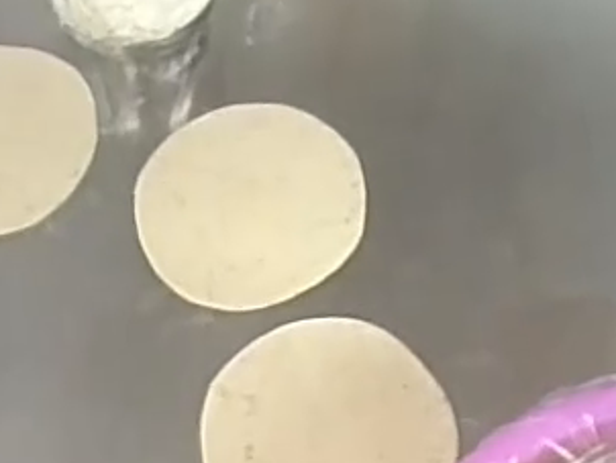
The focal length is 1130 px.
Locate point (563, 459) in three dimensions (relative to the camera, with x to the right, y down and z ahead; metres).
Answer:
(0.111, 0.099, 0.505)

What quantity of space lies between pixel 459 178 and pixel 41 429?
0.933 ft

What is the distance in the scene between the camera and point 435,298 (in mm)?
658

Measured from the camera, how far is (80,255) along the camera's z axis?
0.656 metres

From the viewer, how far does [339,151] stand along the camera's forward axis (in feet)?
2.268

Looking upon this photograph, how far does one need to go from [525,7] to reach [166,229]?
0.259 metres

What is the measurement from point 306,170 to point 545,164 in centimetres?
14.2

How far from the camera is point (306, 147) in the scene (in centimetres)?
69.0

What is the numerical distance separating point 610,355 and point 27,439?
0.327 meters

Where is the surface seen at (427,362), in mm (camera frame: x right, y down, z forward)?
(66, 73, 639)

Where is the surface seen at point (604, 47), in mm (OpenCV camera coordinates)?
(186, -116, 733)

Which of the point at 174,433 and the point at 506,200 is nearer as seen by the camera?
the point at 174,433

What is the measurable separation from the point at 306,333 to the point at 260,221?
7.6 cm

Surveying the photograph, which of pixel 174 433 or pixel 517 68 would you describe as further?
pixel 517 68

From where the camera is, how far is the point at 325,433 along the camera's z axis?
611 mm

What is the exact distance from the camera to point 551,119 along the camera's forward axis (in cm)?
69.6

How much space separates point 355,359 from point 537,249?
0.433ft

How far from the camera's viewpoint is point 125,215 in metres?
0.669

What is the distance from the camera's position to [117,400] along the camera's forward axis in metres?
0.619

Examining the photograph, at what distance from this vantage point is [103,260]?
65.5 centimetres
